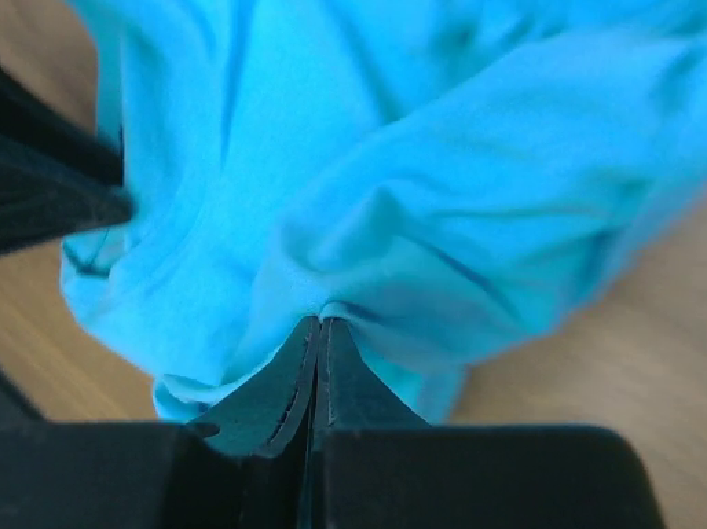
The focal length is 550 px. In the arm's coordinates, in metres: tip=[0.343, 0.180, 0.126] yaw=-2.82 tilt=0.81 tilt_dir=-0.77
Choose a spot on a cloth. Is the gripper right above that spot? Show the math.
Cloth: at (417, 132)
Going straight down, the gripper lands at: (392, 285)
Error right in the picture ≈ 0.001 m
Error up in the picture ≈ 0.054 m
Picture right, in the arm's axes = (cos(yaw), sin(yaw)) = (cos(-2.82), sin(-2.82)) = (-0.949, -0.316)
Picture up, in the arm's axes = (-sin(yaw), cos(yaw)) = (0.316, -0.949)
Move = error right · picture right + error up · picture up = 0.001 · (-0.949, -0.316) + 0.054 · (0.316, -0.949) = (0.016, -0.052) m
New position = tip + move = (0.343, 0.180) + (0.016, -0.052) = (0.359, 0.128) m
Length of the move = √(0.016² + (-0.052)²) = 0.054 m
Lined up (within 0.02 m)? 0.054 ≥ 0.02, so no
